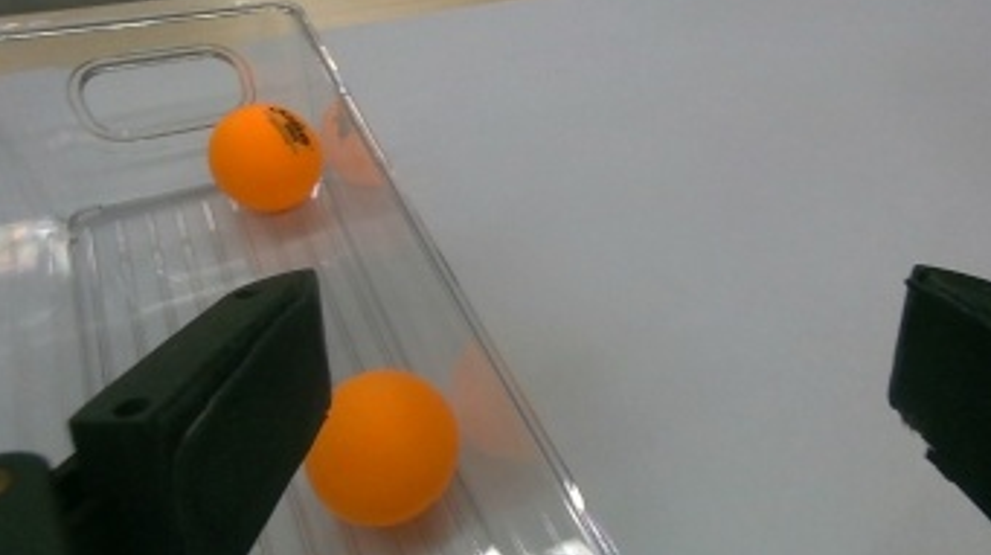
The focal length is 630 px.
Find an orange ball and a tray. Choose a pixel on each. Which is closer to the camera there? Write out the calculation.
Orange ball: at (385, 451), depth ≈ 15.2 cm
Tray: at (94, 242), depth ≈ 22.6 cm
Comparison: 15.2 < 22.6
Answer: orange ball
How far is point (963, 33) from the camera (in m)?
0.449
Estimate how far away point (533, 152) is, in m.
0.293
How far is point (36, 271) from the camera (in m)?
0.214
